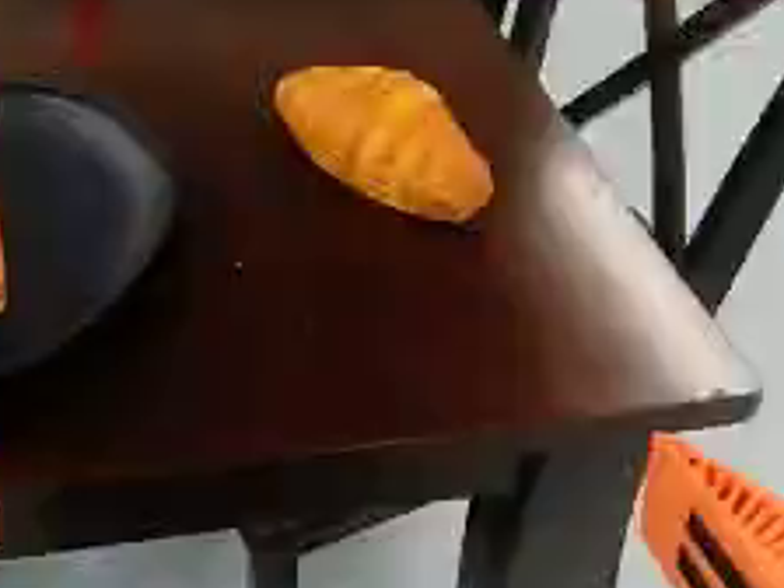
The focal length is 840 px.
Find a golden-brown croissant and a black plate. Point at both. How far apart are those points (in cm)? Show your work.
Golden-brown croissant: at (379, 131), depth ≈ 40.0 cm
Black plate: at (85, 194), depth ≈ 41.6 cm
Gap in the image plane ≈ 14.7 cm
Depth gap = 41.6 − 40.0 = 1.6 cm
Total distance = √(gap in the image plane² + depth gap²) = √(14.7² + 1.6²) = 14.8 cm
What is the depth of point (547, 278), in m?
0.372
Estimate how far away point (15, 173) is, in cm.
42.9
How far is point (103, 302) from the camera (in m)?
0.338
